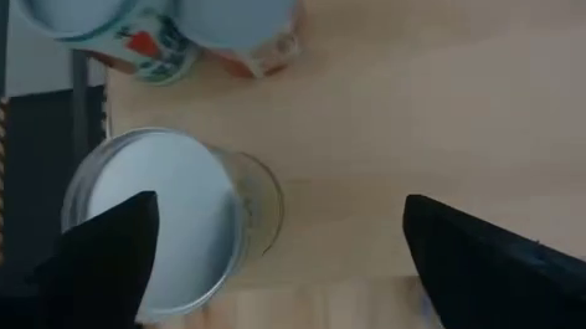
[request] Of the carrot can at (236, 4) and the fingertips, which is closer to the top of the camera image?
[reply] The carrot can at (236, 4)
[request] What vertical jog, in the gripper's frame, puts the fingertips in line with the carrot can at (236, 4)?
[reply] Up 5.3 centimetres
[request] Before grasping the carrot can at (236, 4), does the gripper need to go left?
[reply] Yes
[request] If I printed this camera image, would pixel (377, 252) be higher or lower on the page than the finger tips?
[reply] Lower
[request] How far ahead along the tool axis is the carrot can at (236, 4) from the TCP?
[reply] 11.0 centimetres
